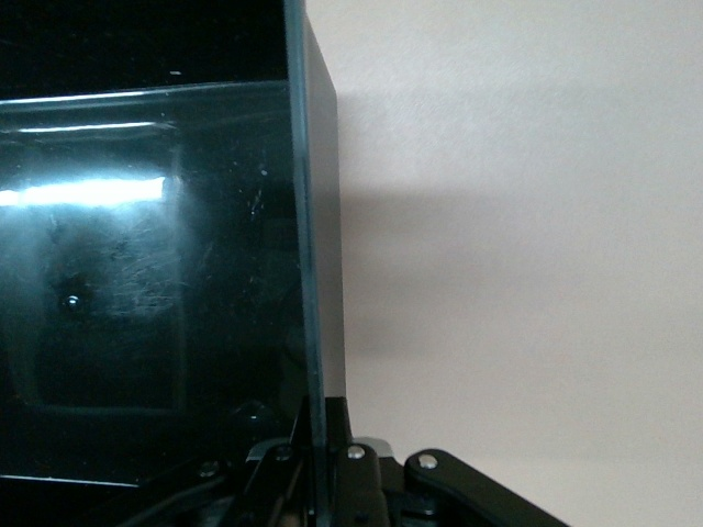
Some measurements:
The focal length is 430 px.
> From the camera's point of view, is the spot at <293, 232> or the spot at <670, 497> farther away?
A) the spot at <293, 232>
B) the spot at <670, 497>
B)
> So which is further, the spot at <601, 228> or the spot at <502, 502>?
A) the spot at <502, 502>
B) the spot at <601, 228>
B)
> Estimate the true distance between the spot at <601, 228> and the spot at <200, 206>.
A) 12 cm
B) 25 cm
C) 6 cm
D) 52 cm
B)
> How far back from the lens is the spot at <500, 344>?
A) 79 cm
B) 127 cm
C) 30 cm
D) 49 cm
C)
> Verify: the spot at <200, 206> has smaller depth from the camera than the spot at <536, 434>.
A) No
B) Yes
B)
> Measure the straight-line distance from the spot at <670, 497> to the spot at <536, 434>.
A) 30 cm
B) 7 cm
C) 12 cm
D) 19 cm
C)
